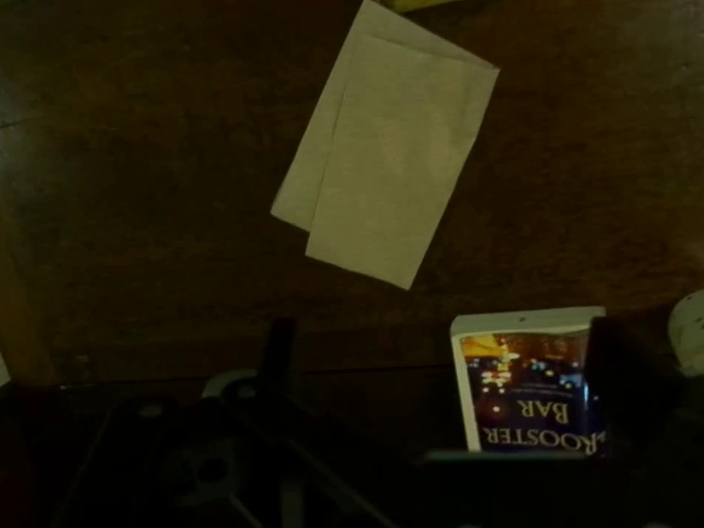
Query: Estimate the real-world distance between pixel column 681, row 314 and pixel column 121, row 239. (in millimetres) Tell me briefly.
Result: Around 438 mm.
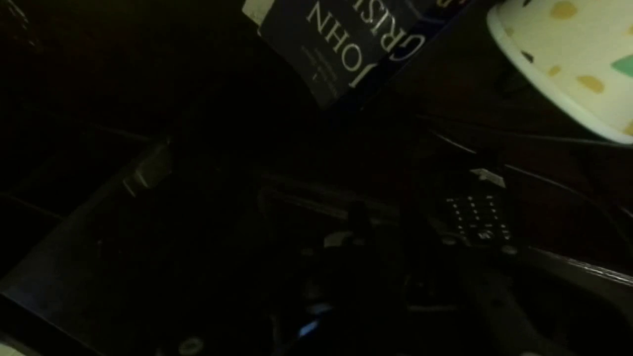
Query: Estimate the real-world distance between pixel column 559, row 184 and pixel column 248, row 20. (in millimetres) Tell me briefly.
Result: Around 266 mm.
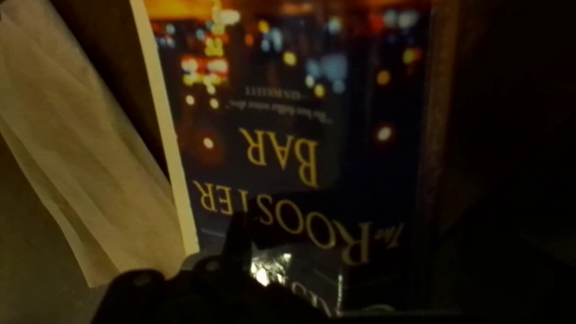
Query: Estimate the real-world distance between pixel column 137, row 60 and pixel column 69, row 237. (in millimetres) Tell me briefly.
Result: Around 151 mm.
